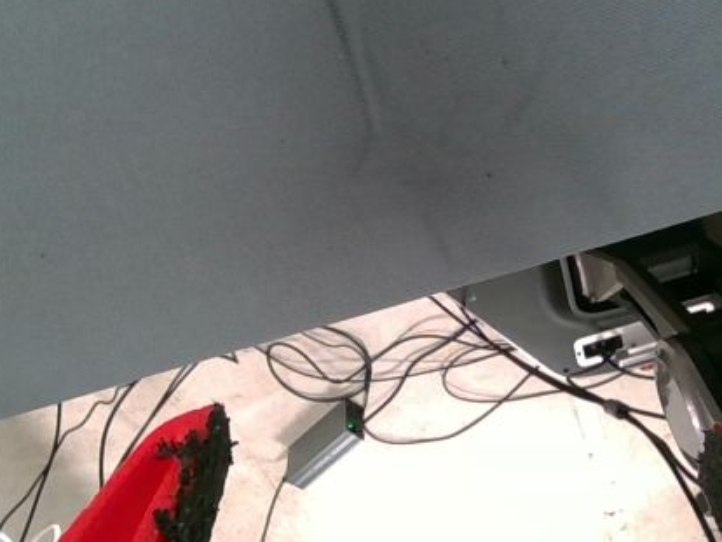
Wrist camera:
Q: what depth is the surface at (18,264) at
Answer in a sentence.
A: The camera is 9.6 in from the surface at (18,264).
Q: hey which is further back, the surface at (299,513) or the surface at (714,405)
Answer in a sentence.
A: The surface at (299,513), it's more distant.
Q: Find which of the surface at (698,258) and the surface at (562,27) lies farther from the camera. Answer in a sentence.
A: That's the surface at (698,258).
